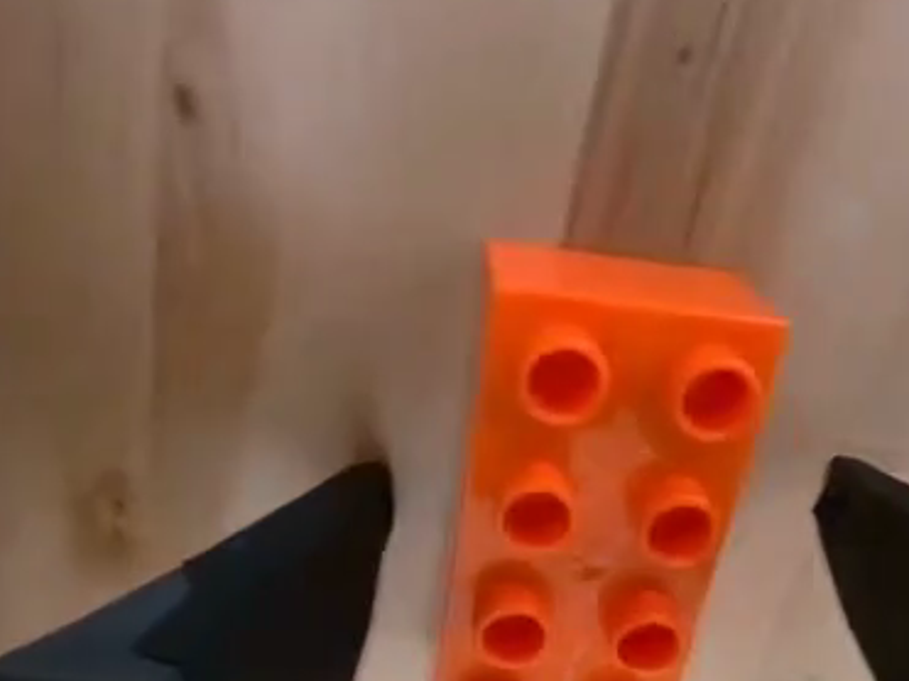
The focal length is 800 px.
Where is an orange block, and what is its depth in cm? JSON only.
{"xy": [630, 349], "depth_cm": 8.2}
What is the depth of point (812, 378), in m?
0.11
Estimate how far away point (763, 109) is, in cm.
9.7
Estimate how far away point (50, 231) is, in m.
0.09
